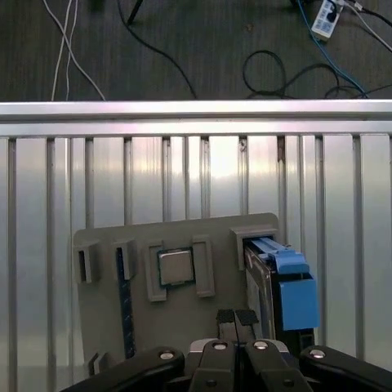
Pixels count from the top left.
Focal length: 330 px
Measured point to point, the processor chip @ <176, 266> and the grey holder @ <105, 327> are 9.6 cm apart.
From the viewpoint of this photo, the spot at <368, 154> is 33.3 cm away.
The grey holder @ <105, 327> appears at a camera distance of 32.7 cm.
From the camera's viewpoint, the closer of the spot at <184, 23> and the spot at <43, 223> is the spot at <43, 223>.
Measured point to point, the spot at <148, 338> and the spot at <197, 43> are 112.0 cm apart.
